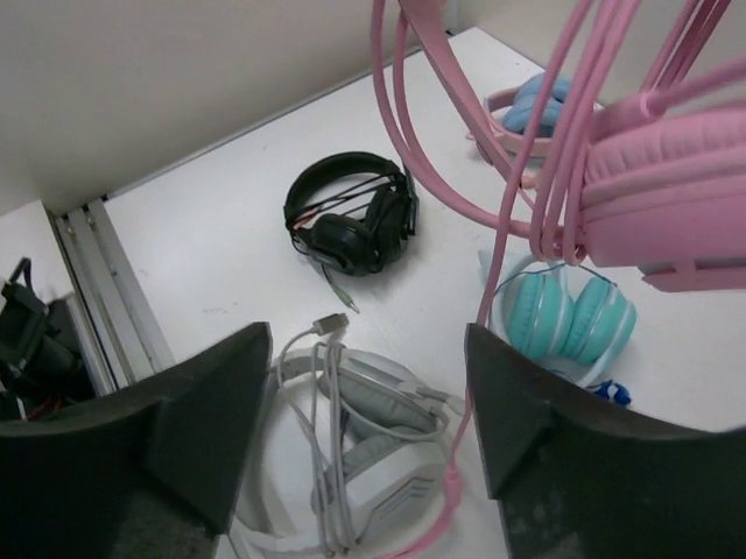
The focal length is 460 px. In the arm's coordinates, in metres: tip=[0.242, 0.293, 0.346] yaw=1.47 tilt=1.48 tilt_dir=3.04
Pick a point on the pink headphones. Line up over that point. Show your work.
Pink headphones: at (648, 183)
Spot straight below the gripper: (397, 483)
Gap right in the image: about 0.084 m
Gap up in the image: about 0.026 m
Image right, in the arm's axes = (cos(yaw), sin(yaw)) = (cos(1.47), sin(1.47)) = (0.101, 0.995)
Image up, in the arm's axes = (-sin(yaw), cos(yaw)) = (-0.995, 0.101)
Move = gap right * image right + gap up * image up = 0.084 * (0.101, 0.995) + 0.026 * (-0.995, 0.101) = (-0.017, 0.086) m
Goal = tip + move = (0.242, 0.293) + (-0.017, 0.086) = (0.225, 0.379) m
Distance to move = sqrt((-0.017)^2 + 0.086^2) = 0.088 m
Lined up already (within 0.02 m)? 0.088 >= 0.02, so no
